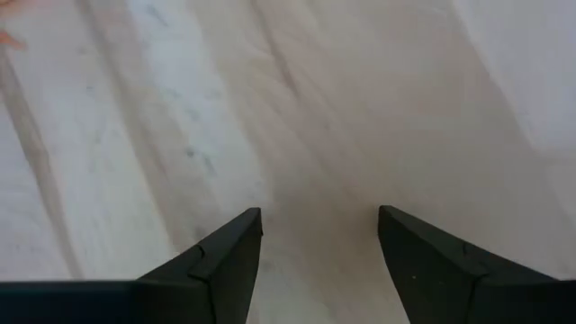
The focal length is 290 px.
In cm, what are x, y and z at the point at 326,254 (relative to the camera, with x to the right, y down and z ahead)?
(1.2, 3.0, 9.6)

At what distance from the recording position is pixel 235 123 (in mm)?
100

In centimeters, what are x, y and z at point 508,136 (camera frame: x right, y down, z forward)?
(6.7, -0.9, 8.8)

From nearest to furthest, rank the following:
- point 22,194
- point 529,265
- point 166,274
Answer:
point 166,274
point 529,265
point 22,194

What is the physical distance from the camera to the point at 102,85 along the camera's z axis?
107 mm

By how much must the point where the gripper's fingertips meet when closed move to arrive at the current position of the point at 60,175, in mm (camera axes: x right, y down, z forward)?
(-97, -15, 0)

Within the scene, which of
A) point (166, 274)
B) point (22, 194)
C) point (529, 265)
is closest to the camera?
point (166, 274)

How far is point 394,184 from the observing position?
93mm

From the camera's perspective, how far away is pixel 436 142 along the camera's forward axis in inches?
3.58

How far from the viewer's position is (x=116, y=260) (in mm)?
107

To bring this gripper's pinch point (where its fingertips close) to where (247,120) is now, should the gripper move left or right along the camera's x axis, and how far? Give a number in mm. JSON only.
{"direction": "left", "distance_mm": 25}

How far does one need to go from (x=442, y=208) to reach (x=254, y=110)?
6.8 cm

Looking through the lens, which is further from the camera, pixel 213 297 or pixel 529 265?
pixel 529 265

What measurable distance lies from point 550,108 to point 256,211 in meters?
0.096

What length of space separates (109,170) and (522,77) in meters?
0.141

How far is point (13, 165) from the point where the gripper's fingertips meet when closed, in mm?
120

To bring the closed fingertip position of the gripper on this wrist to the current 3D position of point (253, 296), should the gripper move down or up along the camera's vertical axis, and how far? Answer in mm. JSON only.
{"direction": "down", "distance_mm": 26}

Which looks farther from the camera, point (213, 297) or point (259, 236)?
point (259, 236)

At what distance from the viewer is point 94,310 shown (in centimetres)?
3.5

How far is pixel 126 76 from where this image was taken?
0.346ft

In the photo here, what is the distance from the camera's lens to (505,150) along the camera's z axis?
88 mm

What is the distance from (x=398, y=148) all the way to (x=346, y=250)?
0.037 metres

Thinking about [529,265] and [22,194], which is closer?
[529,265]

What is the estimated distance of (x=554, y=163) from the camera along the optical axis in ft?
0.283

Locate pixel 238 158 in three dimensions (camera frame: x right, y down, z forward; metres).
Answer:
(-0.018, -0.002, 0.100)

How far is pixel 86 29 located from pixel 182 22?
0.038 metres
